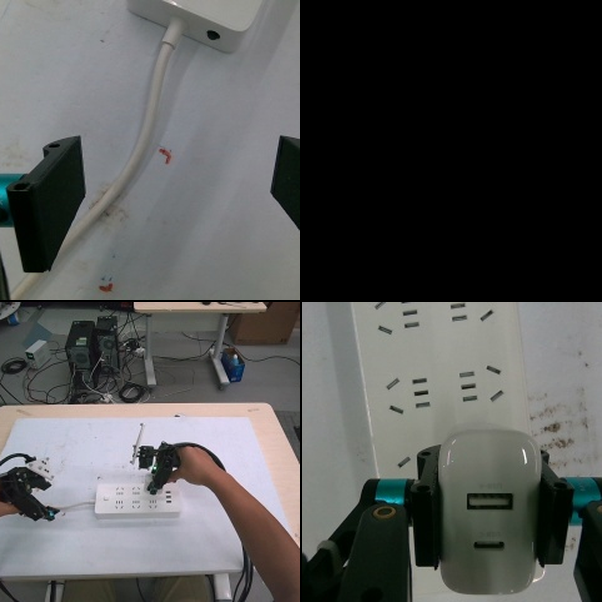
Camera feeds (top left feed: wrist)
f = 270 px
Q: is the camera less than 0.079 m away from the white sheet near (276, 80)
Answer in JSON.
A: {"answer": false}
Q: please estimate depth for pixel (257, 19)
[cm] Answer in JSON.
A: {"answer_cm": 18.8}
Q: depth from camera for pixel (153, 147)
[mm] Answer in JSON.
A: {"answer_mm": 186}
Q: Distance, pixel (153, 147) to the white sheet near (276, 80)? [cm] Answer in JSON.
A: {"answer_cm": 9.7}
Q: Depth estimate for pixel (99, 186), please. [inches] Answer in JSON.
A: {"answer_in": 7.3}
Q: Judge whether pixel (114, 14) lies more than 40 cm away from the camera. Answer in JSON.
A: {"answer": false}
